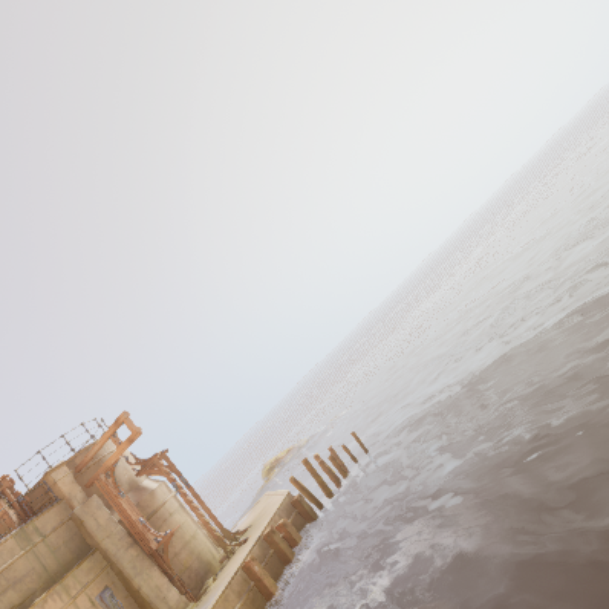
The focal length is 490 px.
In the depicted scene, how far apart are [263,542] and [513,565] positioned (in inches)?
439

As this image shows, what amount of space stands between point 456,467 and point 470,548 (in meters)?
4.72

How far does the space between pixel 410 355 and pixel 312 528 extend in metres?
27.5

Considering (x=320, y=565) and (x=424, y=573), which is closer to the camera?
(x=424, y=573)

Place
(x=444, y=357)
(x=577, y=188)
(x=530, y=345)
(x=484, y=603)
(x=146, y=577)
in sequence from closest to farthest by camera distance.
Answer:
(x=484, y=603)
(x=146, y=577)
(x=530, y=345)
(x=444, y=357)
(x=577, y=188)

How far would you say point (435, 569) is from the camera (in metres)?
13.1

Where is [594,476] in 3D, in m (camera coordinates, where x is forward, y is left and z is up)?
(10.99, -5.92, -3.45)

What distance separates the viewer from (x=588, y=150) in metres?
74.8

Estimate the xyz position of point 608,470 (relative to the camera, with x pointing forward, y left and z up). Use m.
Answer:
(10.79, -6.09, -3.26)

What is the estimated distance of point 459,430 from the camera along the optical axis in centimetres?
1979

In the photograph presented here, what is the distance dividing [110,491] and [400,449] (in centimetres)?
1296

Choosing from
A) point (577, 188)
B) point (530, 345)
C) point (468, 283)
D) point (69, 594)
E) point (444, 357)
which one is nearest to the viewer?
point (69, 594)

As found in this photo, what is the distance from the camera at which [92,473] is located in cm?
1967

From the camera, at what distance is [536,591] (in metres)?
9.53

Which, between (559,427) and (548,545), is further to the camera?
(559,427)

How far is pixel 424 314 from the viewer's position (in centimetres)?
6964

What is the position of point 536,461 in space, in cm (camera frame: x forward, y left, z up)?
(1338, -581, -386)

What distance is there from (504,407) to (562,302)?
740cm

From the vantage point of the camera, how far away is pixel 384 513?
62.6ft

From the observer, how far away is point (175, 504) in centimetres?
2125

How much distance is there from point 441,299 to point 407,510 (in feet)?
176

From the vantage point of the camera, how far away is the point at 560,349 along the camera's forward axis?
717 inches
